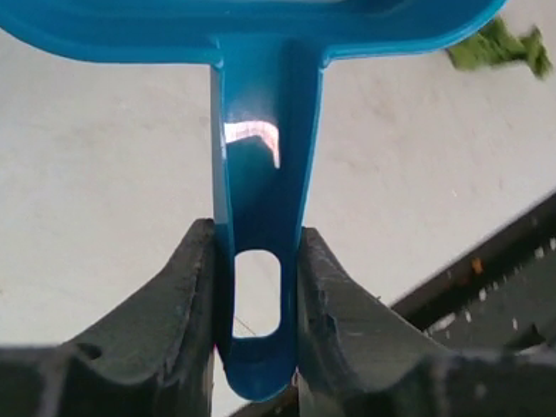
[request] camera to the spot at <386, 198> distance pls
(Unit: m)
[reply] About 0.370 m from the camera.
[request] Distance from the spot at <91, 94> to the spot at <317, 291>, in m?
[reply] Somewhere around 0.237 m.
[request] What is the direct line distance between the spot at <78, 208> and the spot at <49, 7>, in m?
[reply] It comes to 0.199 m.
